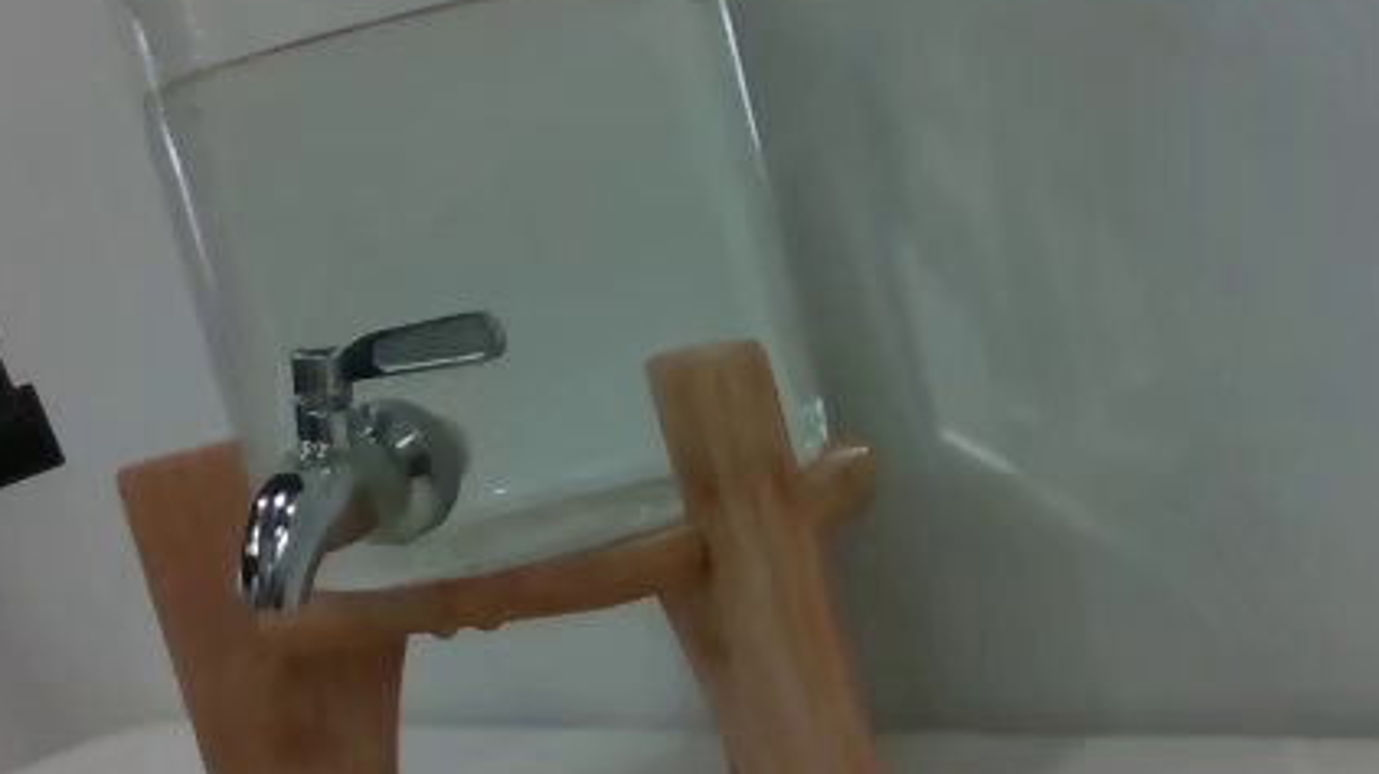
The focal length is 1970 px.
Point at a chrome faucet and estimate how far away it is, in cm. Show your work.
Location: (374, 471)
Edges: (299, 442), (457, 483)
Span in the image = sqrt((457 - 299)**2 + (483 - 442)**2) = 163 px
Physical span ~ 3.9 cm
Distance = focal length * physical span / span in the image = 1970 * 3.9 / 163 = 47.1 cm
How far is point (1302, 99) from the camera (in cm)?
48.8
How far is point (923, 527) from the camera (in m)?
0.604
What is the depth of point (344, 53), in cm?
46.2
